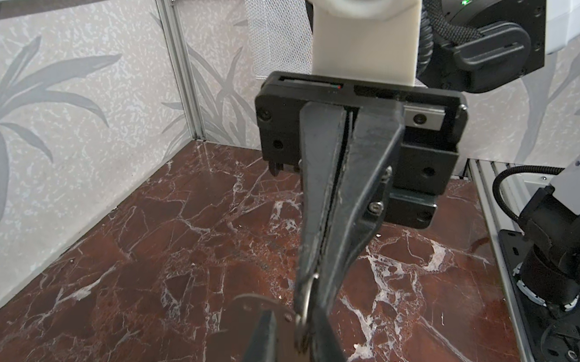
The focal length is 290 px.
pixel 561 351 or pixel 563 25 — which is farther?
pixel 561 351

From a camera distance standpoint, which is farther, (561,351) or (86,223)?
(86,223)

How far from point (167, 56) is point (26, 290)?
54.0 cm

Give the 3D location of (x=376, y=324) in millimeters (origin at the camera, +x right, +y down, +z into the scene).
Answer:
(116, 178, 407)

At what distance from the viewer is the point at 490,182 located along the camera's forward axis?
1.986ft

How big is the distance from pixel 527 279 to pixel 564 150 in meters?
0.376

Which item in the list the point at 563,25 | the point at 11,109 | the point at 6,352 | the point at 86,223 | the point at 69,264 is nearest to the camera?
the point at 563,25

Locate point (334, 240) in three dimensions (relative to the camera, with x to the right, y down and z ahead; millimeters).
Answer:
(16, 19, 105)

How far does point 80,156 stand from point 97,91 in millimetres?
126

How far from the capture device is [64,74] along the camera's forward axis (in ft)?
1.722

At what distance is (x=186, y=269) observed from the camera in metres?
0.493

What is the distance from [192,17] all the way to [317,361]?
79.0 cm

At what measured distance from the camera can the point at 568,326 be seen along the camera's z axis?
1.236 feet

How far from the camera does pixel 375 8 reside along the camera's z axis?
0.091 meters

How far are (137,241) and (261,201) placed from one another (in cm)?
23.6

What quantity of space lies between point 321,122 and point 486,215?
543 mm

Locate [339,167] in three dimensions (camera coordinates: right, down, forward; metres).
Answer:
(0.021, -0.005, 0.120)

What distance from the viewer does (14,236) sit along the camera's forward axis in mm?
498

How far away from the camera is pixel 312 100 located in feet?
0.439

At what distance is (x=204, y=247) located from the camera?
524 millimetres

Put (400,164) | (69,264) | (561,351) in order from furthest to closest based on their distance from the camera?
(69,264) → (561,351) → (400,164)

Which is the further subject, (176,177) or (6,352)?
(176,177)

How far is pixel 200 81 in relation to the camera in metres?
0.795
